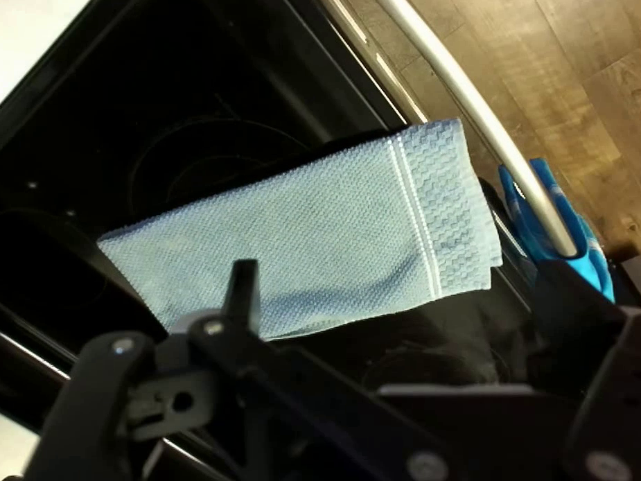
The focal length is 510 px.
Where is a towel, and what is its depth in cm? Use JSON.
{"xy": [365, 229], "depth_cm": 50.7}
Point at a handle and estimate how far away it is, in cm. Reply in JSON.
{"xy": [402, 12], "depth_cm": 45.7}
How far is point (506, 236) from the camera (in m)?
0.55
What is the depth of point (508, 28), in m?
1.36
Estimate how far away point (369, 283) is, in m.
0.55
